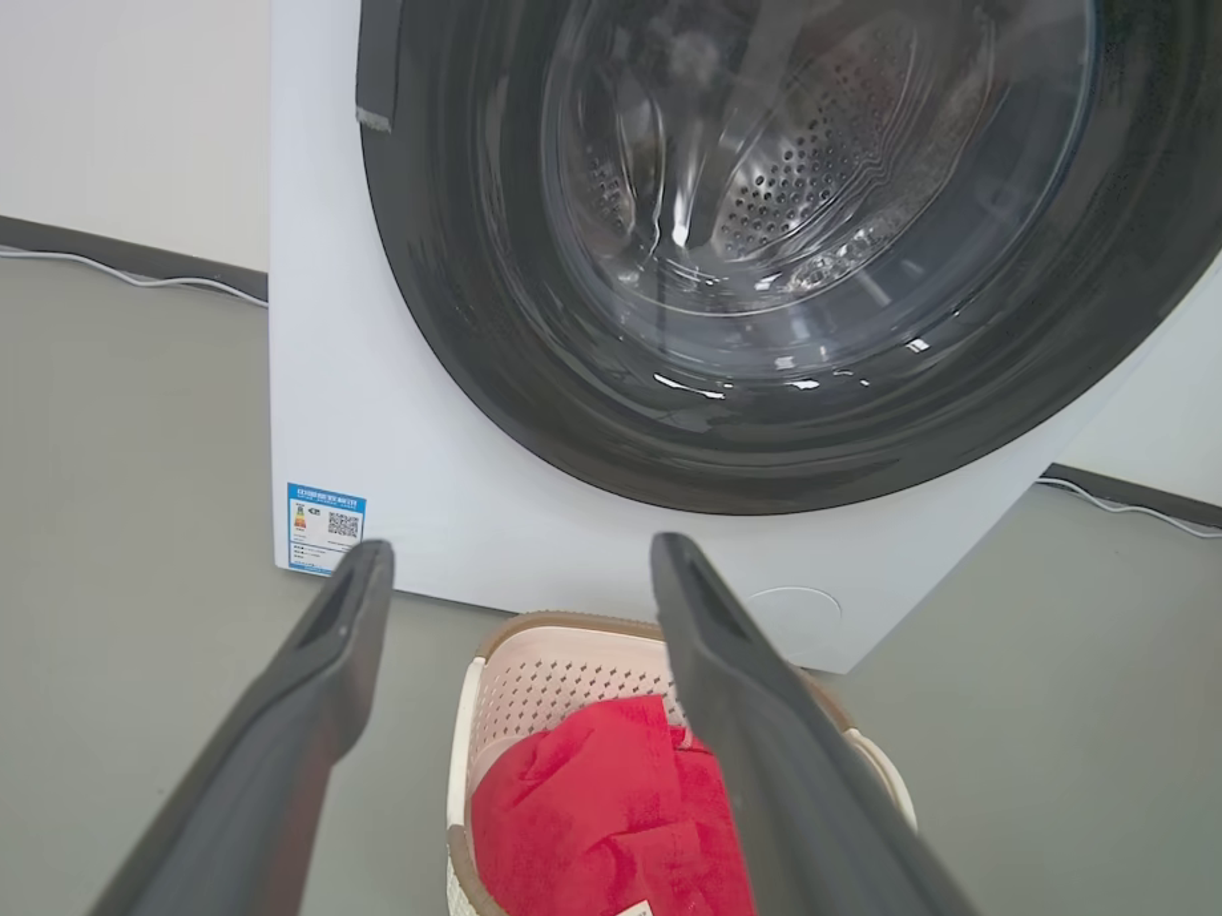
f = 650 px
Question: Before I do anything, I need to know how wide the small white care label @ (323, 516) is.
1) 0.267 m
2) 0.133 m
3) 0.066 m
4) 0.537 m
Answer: 3

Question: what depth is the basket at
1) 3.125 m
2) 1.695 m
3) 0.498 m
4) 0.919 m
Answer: 3

